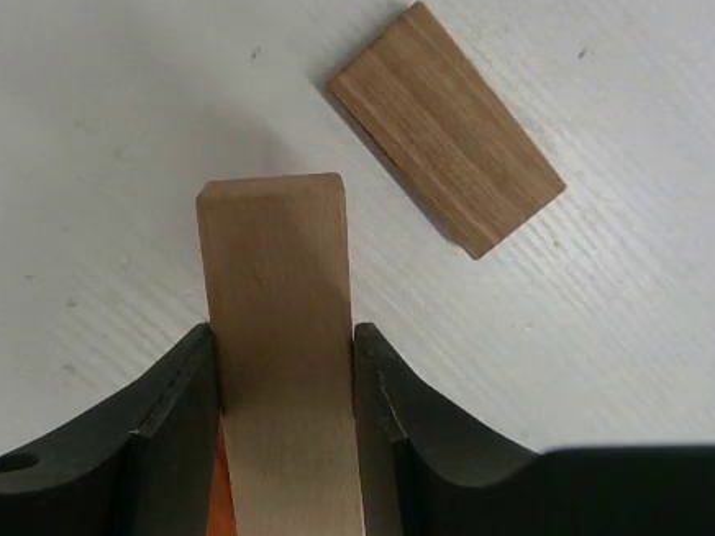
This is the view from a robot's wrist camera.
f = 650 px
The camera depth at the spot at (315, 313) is 13 centimeters.
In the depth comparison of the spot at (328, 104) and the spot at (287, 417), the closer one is the spot at (287, 417).
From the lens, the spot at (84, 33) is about 16 centimeters away.
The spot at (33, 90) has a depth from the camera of 16 centimeters.
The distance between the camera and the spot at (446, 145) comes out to 16 centimeters.
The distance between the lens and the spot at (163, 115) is 16 centimeters.
